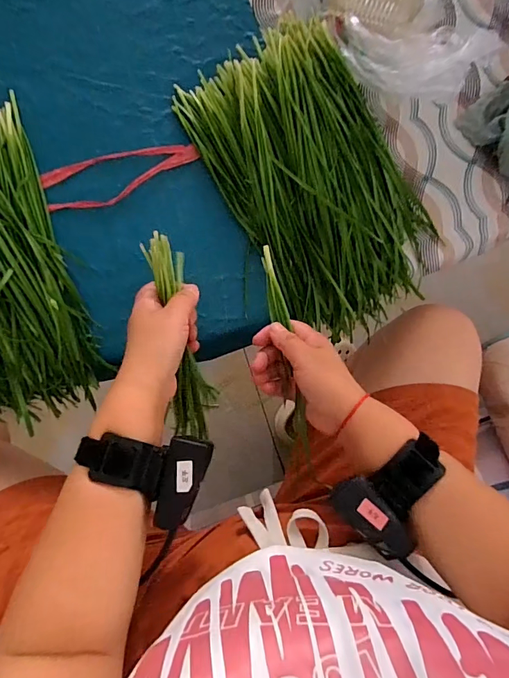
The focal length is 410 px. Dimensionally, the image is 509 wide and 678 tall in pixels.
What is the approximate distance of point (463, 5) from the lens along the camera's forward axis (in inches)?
19.72

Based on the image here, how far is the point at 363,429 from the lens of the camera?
356mm

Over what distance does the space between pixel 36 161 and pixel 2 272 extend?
132mm

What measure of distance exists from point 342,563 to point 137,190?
41.8 centimetres

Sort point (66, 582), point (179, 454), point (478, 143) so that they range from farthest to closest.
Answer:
point (478, 143) > point (179, 454) > point (66, 582)

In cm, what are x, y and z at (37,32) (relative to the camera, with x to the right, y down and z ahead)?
(-24.3, -34.3, 45.9)

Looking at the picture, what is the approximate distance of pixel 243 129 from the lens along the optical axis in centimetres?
44.4

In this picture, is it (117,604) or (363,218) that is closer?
(117,604)

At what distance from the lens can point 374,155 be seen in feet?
1.518

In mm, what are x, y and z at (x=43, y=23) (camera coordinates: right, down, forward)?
(-237, -353, 460)

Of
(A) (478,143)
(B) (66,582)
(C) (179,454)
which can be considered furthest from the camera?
(A) (478,143)

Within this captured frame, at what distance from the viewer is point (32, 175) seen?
1.464 ft

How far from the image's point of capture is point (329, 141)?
1.459 ft

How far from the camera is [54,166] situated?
452mm

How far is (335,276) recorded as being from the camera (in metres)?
0.466

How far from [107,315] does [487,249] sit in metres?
0.468

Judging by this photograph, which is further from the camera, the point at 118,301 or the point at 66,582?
the point at 118,301

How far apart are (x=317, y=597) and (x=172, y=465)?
0.145 meters

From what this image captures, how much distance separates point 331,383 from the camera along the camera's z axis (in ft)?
1.228

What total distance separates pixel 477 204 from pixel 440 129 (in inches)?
3.99

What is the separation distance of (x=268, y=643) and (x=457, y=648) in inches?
3.44

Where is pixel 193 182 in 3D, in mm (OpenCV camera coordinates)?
(-69, -179, 469)

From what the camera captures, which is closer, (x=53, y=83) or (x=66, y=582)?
(x=66, y=582)
